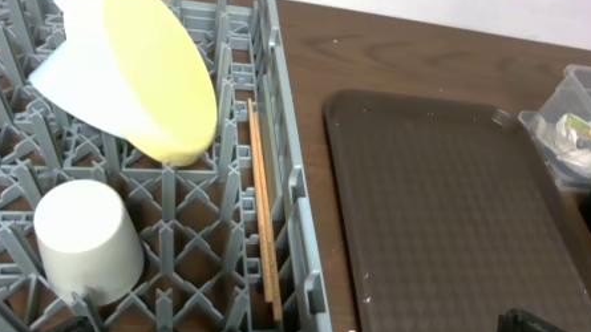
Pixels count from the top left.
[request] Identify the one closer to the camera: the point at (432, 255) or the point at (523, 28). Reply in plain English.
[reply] The point at (432, 255) is closer.
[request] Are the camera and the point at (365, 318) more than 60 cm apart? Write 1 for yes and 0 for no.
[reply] 0
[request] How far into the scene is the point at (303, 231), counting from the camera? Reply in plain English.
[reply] It's about 33.8 cm away.
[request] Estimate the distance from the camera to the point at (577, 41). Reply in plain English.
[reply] 81.6 cm from the camera.
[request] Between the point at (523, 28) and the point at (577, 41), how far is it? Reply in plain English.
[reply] It comes to 12.5 cm.
